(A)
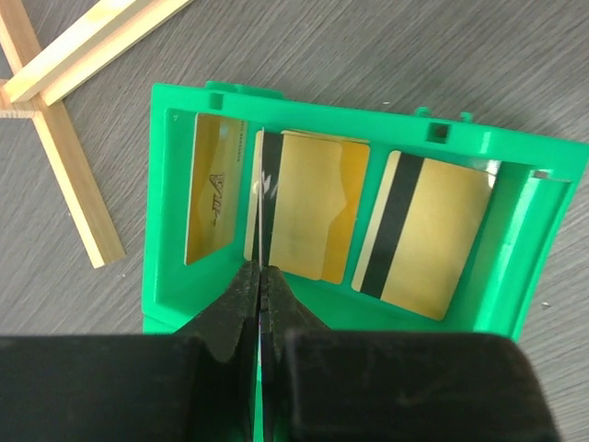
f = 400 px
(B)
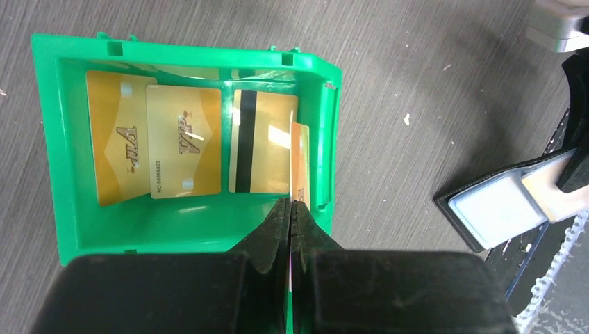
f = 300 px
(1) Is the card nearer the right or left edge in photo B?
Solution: Left.
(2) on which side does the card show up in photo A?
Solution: Right.
